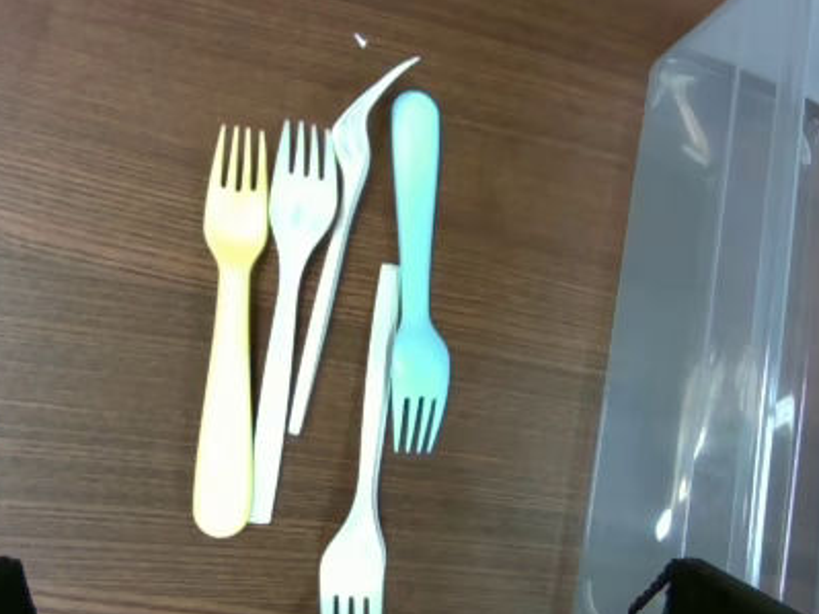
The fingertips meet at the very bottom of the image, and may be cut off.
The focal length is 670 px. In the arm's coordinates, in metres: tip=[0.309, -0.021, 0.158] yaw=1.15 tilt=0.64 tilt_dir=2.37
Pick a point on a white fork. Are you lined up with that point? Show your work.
White fork: pixel (356, 551)
Where the gripper would land if lowered straight down: (240, 500)
Error right in the picture ~ 0.046 m
Error up in the picture ~ -0.021 m
Picture right, in the arm's axes = (cos(yaw), sin(yaw)) = (cos(1.15), sin(1.15)) = (0.408, 0.913)
Picture up, in the arm's axes = (-sin(yaw), cos(yaw)) = (-0.913, 0.408)
Move = error right * picture right + error up * picture up = 0.046 * (0.408, 0.913) + (-0.021) * (-0.913, 0.408) = (0.038, 0.033) m
Target = tip + move = (0.309, -0.021) + (0.038, 0.033) = (0.347, 0.012) m
Length of the move = sqrt(0.038**2 + 0.033**2) = 0.050 m
Lined up (within 0.02 m)? 0.050 >= 0.02, so no
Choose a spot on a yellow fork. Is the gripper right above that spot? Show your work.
Yellow fork: pixel (237, 196)
Where the gripper would land if lowered straight down: (240, 500)
Error right in the picture ~ -0.004 m
Error up in the picture ~ 0.120 m
Picture right, in the arm's axes = (cos(yaw), sin(yaw)) = (cos(1.15), sin(1.15)) = (0.408, 0.913)
Picture up, in the arm's axes = (-sin(yaw), cos(yaw)) = (-0.913, 0.408)
Move = error right * picture right + error up * picture up = -0.004 * (0.408, 0.913) + 0.120 * (-0.913, 0.408) = (-0.111, 0.045) m
Target = tip + move = (0.309, -0.021) + (-0.111, 0.045) = (0.198, 0.024) m
Length of the move = sqrt((-0.111)**2 + 0.045**2) = 0.120 m
Lined up (within 0.02 m)? 0.120 >= 0.02, so no
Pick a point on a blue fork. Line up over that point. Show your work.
Blue fork: pixel (419, 362)
Where the gripper would land if lowered straight down: (240, 500)
Error right in the picture ~ 0.071 m
Error up in the picture ~ 0.055 m
Picture right, in the arm's axes = (cos(yaw), sin(yaw)) = (cos(1.15), sin(1.15)) = (0.408, 0.913)
Picture up, in the arm's axes = (-sin(yaw), cos(yaw)) = (-0.913, 0.408)
Move = error right * picture right + error up * picture up = 0.071 * (0.408, 0.913) + 0.055 * (-0.913, 0.408) = (-0.021, 0.087) m
Target = tip + move = (0.309, -0.021) + (-0.021, 0.087) = (0.288, 0.066) m
Length of the move = sqrt((-0.021)**2 + 0.087**2) = 0.089 m
Lined up before the move (within 0.02 m)? 0.089 >= 0.02, so no
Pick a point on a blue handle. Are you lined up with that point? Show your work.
Blue handle: pixel (415, 120)
Where the gripper would land if lowered straight down: (240, 500)
Error right in the picture ~ 0.071 m
Error up in the picture ~ 0.162 m
Picture right, in the arm's axes = (cos(yaw), sin(yaw)) = (cos(1.15), sin(1.15)) = (0.408, 0.913)
Picture up, in the arm's axes = (-sin(yaw), cos(yaw)) = (-0.913, 0.408)
Move = error right * picture right + error up * picture up = 0.071 * (0.408, 0.913) + 0.162 * (-0.913, 0.408) = (-0.119, 0.131) m
Target = tip + move = (0.309, -0.021) + (-0.119, 0.131) = (0.190, 0.110) m
Length of the move = sqrt((-0.119)**2 + 0.131**2) = 0.177 m
Lined up (within 0.02 m)? 0.177 >= 0.02, so no
